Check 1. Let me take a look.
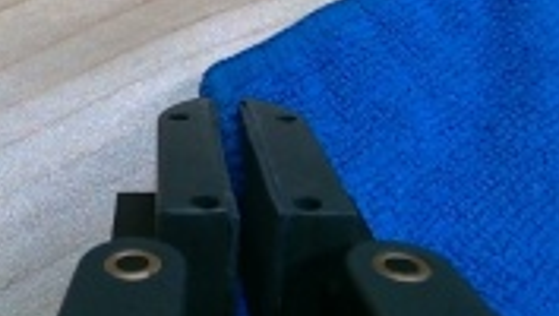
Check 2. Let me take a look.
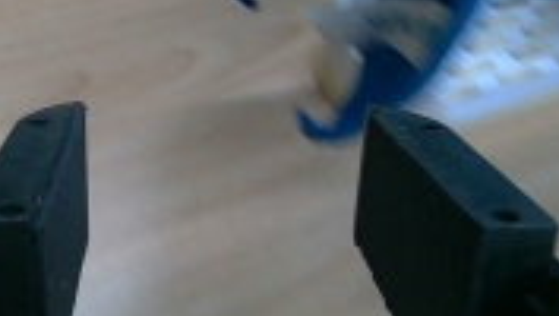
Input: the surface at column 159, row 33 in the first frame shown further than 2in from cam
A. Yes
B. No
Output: A.
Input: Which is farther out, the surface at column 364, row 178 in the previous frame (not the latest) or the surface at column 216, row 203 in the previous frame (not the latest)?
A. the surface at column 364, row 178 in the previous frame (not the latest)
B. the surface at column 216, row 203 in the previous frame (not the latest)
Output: A.
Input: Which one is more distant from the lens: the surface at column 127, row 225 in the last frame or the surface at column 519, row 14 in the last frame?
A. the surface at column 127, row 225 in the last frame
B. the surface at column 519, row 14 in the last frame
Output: B.
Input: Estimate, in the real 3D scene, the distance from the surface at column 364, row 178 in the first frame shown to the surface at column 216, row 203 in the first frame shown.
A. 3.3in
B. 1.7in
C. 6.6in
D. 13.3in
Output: B.
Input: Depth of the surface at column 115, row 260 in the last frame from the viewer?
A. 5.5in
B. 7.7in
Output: B.
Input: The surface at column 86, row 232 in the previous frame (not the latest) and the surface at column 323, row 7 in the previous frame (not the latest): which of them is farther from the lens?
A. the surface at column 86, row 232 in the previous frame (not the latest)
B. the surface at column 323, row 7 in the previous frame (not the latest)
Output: B.
